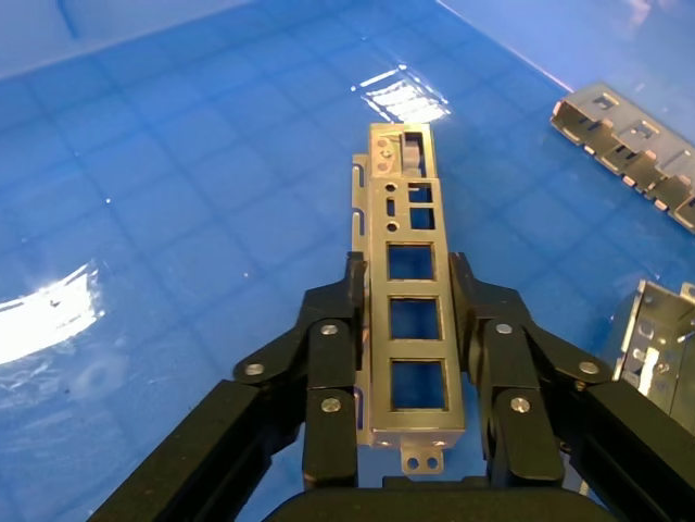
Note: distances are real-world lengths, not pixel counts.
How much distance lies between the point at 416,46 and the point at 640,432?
24.8cm

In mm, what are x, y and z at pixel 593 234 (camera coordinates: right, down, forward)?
(112, -12, 207)

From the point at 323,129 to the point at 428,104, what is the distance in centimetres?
5.9

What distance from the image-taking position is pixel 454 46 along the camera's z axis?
0.276 meters

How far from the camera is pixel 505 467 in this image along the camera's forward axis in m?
0.080

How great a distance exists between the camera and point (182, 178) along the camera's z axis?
0.217 m

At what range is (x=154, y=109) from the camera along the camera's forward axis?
9.43 inches

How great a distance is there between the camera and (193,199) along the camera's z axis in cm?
21.0

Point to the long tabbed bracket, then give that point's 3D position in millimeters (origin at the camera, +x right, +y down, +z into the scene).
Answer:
(677,179), at (150, -37, 204)

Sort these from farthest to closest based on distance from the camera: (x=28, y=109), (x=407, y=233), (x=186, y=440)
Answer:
(x=28, y=109) > (x=407, y=233) > (x=186, y=440)

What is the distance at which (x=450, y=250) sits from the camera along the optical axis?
0.656 ft

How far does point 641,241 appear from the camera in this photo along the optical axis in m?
0.206

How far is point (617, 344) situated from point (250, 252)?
0.477 feet

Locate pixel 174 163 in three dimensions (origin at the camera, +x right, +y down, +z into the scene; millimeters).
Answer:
(-79, -44, 221)

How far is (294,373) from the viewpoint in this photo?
4.34 inches

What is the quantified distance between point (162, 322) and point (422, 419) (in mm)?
104

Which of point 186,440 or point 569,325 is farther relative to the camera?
point 569,325
